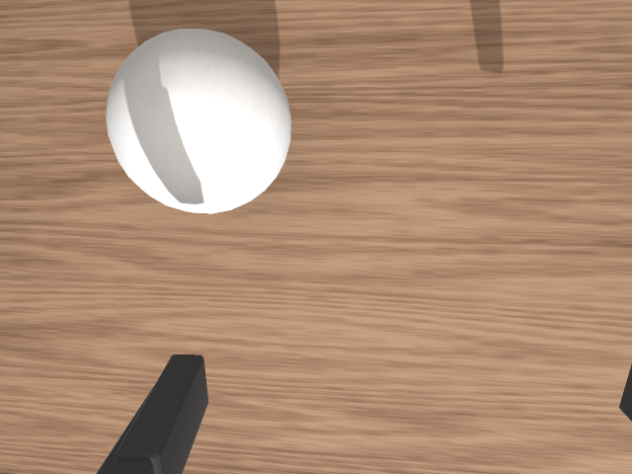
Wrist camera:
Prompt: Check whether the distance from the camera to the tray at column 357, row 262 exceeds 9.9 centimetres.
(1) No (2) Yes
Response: 2

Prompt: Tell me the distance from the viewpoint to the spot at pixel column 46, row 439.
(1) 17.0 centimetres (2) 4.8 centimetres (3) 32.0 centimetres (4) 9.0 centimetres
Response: 1

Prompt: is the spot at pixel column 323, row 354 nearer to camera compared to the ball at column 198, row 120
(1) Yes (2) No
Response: 2

